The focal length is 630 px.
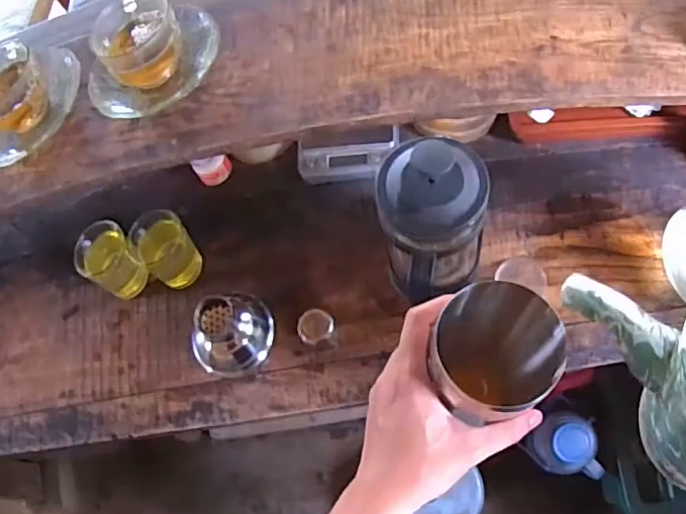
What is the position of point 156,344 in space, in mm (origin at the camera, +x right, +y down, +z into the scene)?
(-204, 86, 651)

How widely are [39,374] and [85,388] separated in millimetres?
77

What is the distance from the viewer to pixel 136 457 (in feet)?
4.97

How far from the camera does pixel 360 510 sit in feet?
1.25

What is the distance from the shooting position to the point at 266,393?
0.61 metres

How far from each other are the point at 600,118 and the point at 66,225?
65.6cm

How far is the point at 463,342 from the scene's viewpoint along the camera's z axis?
39.3 centimetres

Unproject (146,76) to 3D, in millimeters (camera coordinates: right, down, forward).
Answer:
(-189, -168, 547)

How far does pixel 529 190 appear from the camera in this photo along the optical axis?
65.9 centimetres

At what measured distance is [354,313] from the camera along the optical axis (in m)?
0.63

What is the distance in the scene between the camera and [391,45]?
56.2 cm

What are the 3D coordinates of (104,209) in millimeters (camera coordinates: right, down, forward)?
(-297, -65, 734)

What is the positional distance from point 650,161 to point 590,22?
193mm

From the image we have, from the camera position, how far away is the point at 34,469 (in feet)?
4.85

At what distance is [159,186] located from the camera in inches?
28.82
